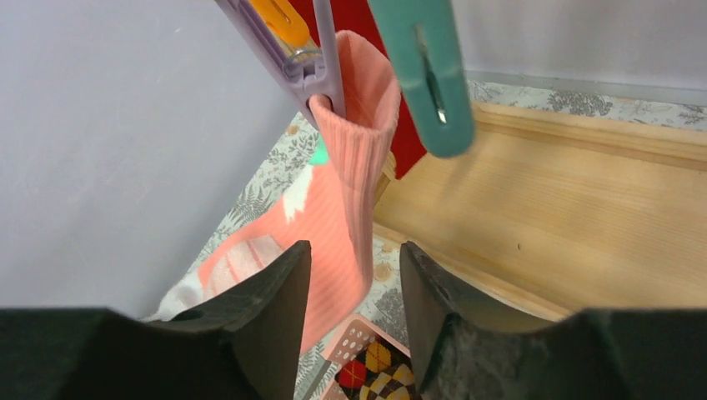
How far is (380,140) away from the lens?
0.123 m

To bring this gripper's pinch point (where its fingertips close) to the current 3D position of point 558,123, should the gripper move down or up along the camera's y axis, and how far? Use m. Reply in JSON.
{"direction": "up", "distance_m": 0.118}

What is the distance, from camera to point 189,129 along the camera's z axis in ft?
2.390

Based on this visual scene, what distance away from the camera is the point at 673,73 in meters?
0.435

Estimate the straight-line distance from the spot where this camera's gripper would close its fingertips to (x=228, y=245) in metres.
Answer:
0.101

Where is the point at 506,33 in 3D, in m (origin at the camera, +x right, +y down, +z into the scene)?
(0.220, -0.251, 0.526)

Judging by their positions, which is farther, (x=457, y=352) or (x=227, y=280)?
(x=227, y=280)

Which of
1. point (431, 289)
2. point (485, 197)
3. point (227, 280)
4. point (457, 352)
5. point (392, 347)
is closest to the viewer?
point (457, 352)

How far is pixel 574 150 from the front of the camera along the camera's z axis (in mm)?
457

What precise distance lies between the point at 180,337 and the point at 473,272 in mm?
397

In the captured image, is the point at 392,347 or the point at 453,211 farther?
the point at 453,211

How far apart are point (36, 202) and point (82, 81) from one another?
21.7 centimetres

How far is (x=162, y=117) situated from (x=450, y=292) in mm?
741

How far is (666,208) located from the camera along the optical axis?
379mm

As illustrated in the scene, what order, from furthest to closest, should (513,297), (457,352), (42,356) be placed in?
(513,297)
(457,352)
(42,356)

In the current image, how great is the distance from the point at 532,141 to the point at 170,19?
645 millimetres

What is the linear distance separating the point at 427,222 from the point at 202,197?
523 millimetres

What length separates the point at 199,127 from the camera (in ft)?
2.432

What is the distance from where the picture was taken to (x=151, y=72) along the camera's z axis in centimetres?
65.0

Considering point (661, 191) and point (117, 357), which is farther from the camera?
point (661, 191)

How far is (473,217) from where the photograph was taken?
486 mm

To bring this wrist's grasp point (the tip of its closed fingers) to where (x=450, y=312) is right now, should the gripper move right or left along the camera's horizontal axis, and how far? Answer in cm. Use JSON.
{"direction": "right", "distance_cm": 2.0}

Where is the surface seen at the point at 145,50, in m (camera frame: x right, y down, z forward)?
(-0.375, -0.273, 0.633)

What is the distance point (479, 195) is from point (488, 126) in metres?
0.112

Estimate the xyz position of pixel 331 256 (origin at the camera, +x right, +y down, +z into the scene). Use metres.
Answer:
(-0.013, 0.027, 0.189)

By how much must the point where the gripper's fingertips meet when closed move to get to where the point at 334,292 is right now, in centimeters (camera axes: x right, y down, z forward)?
(-1.1, 2.8, 4.0)

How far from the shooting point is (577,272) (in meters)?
0.395
